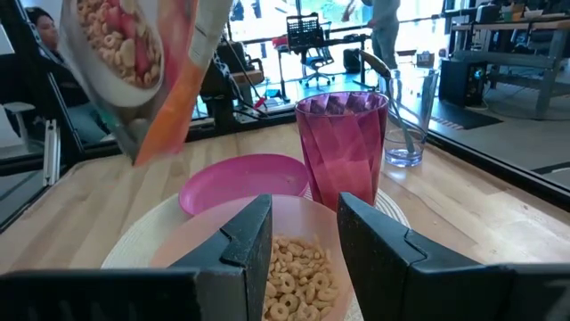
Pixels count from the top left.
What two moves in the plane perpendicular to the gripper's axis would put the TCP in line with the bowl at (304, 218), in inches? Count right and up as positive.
(0.4, -4.0)
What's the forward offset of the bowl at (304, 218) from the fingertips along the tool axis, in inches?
6.0
